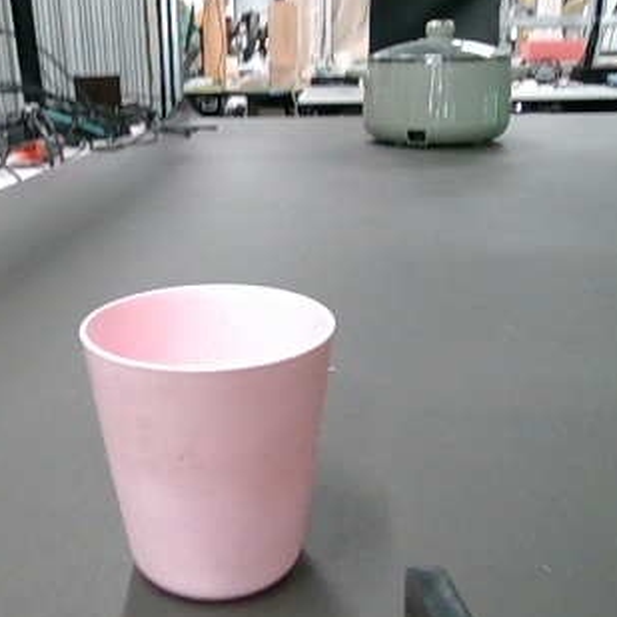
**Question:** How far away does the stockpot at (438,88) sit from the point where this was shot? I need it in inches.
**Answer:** Approximately 48.1 in.

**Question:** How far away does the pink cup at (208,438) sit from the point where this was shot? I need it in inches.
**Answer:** Approximately 8.1 in.

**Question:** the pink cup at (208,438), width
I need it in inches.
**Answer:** It's about 2.5 in across.

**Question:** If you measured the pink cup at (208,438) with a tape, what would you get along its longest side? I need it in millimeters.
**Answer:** That's around 101 mm.

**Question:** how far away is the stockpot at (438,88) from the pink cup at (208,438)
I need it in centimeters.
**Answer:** approx 114.5 cm

